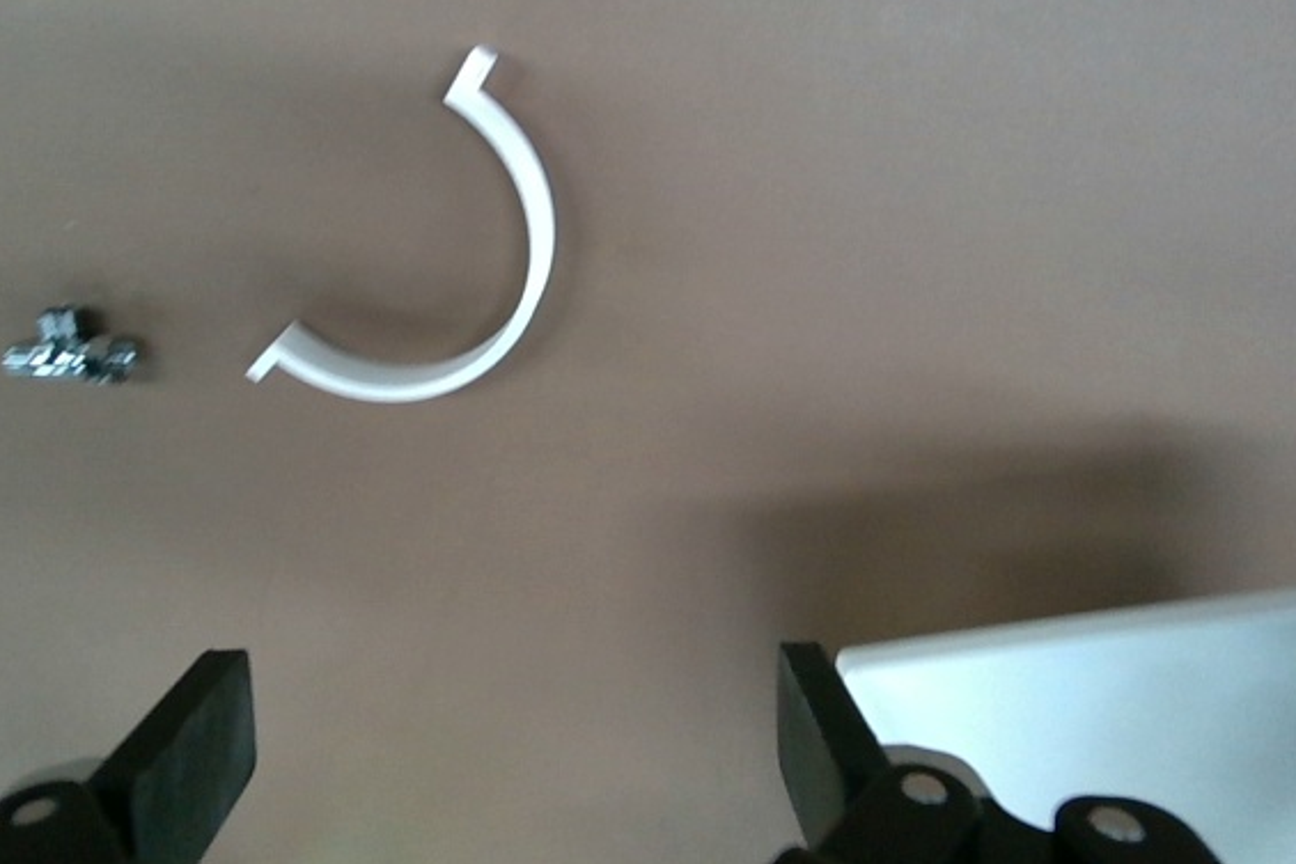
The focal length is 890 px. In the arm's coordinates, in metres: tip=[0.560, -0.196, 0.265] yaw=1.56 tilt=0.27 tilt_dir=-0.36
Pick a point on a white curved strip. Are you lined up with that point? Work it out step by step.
White curved strip: at (356, 376)
Where the gripper would land: (607, 266)
Offset right in the image ≈ -0.122 m
Offset up in the image ≈ -0.054 m
Image right, in the arm's axes = (cos(yaw), sin(yaw)) = (cos(1.56), sin(1.56)) = (0.011, 1.000)
Image up, in the arm's axes = (-sin(yaw), cos(yaw)) = (-1.000, 0.011)
Move = offset right × image right + offset up × image up = -0.122 × (0.011, 1.000) + (-0.054) × (-1.000, 0.011) = (0.053, -0.123) m
New position = tip + move = (0.560, -0.196) + (0.053, -0.123) = (0.613, -0.319) m
Distance to move = √(0.053² + (-0.123)²) = 0.134 m
Lined up (within 0.02 m)? 0.134 ≥ 0.02, so no
